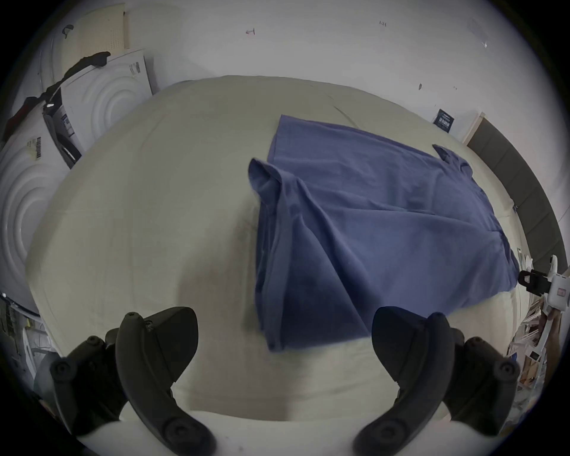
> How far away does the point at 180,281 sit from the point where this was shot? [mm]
119 mm
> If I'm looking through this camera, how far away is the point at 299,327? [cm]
11.4 cm
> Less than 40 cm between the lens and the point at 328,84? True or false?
false
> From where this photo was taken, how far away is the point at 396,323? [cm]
6.3 cm
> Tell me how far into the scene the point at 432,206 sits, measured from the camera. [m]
0.193 m
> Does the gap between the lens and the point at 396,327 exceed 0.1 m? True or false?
false
